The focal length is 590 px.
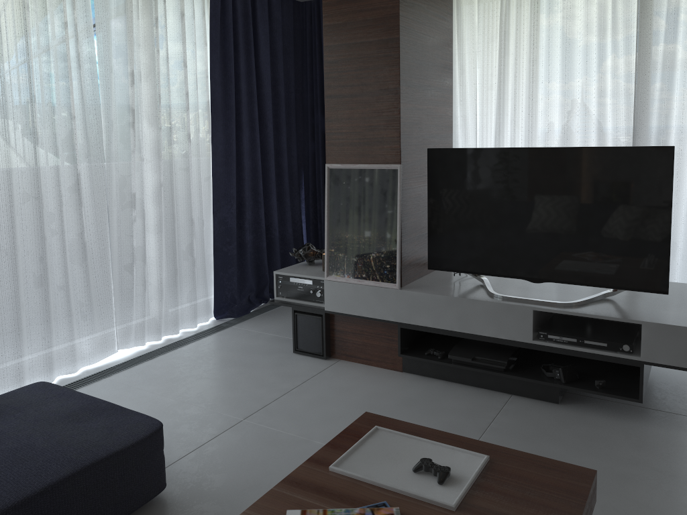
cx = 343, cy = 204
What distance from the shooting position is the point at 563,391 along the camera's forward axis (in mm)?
3083

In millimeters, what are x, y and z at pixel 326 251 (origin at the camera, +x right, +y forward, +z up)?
(-103, 3572, -280)

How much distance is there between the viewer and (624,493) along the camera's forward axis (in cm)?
223

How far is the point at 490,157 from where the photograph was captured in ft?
10.5

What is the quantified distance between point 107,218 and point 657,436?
125 inches

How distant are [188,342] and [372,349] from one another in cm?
132

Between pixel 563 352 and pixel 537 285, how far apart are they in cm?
54

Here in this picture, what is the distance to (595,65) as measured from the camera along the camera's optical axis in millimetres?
4136

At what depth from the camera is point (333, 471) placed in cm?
181

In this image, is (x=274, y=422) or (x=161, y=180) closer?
(x=274, y=422)

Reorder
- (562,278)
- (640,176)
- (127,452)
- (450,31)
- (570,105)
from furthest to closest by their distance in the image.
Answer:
1. (570,105)
2. (450,31)
3. (562,278)
4. (640,176)
5. (127,452)

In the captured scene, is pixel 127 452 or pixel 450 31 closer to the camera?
pixel 127 452

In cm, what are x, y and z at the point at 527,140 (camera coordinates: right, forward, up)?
(136, 437, 47)

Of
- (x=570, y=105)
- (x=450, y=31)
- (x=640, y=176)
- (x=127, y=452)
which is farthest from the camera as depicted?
(x=570, y=105)

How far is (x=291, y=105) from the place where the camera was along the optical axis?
5.17 meters

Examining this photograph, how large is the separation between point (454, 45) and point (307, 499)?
12.3 feet

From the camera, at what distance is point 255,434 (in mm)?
2738

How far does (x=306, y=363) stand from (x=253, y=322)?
95 centimetres

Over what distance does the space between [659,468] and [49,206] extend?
3269 mm

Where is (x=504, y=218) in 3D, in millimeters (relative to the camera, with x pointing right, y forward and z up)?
(863, 3181, -77)

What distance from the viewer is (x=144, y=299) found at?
3903 mm

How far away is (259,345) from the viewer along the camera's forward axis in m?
3.93

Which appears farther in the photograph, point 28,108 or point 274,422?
point 28,108
